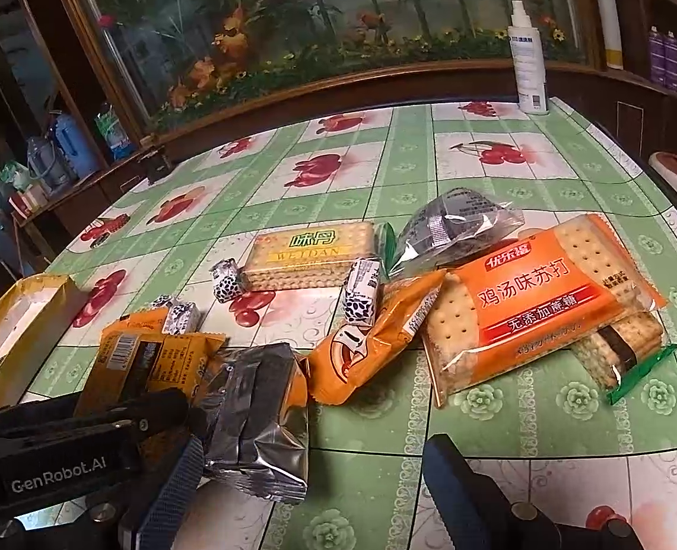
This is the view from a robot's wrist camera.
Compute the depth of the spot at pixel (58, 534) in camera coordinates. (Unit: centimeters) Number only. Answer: 4.9
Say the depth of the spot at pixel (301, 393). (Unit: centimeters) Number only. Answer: 15.0
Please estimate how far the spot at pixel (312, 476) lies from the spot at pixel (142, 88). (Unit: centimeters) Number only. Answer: 167.4
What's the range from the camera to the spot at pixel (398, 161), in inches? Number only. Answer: 14.9
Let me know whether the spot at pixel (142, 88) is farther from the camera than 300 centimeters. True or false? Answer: False
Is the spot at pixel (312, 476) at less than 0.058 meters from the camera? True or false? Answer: False
